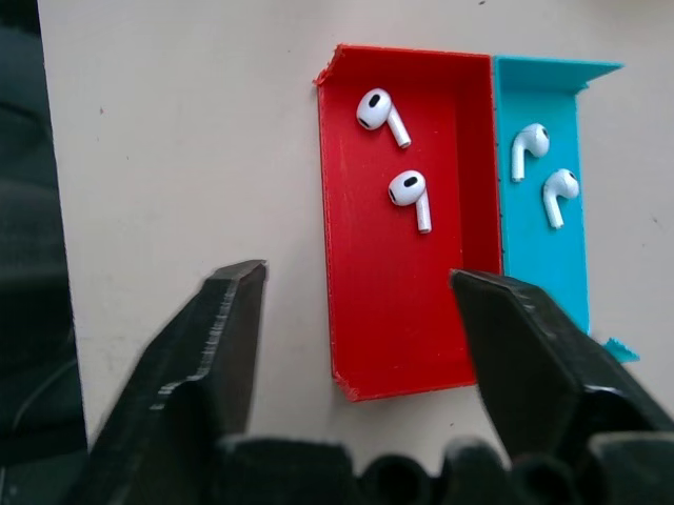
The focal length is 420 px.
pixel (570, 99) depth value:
224mm
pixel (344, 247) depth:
196mm
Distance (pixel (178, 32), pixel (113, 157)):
64mm
